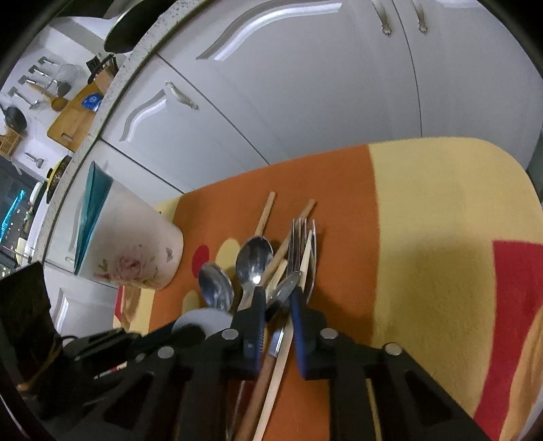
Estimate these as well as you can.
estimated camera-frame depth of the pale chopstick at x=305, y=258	13.9 centimeters
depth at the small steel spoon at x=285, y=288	12.5 centimeters
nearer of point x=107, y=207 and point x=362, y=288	point x=362, y=288
